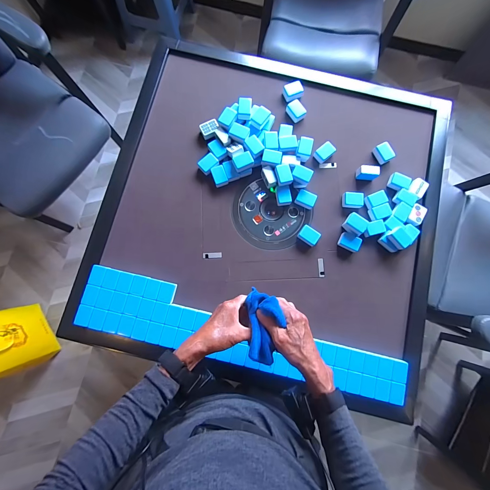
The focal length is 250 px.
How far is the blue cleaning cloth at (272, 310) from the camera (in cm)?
45.9
